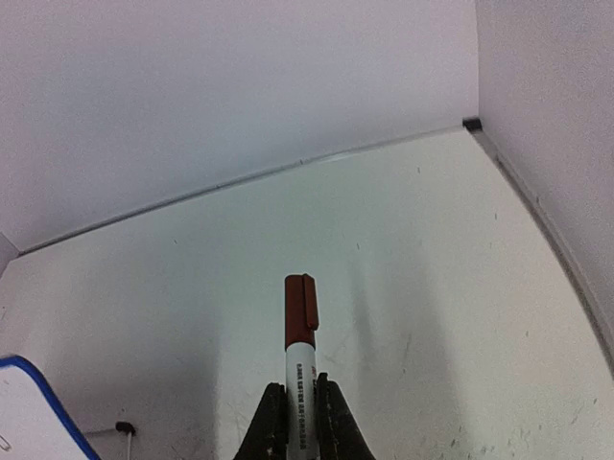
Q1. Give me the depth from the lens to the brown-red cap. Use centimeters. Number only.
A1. 12

